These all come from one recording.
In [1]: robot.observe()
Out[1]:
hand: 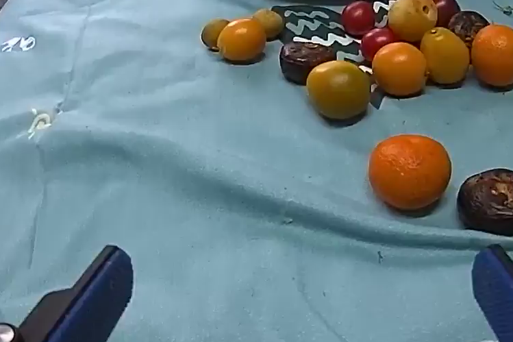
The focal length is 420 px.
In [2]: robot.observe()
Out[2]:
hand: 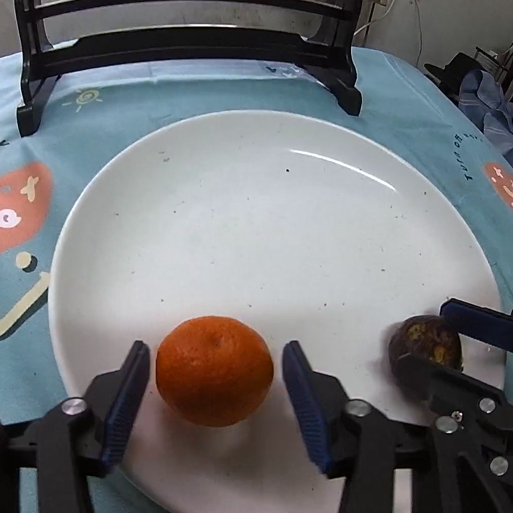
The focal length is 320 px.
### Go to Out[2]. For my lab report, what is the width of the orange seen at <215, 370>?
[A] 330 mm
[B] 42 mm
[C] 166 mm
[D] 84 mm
B

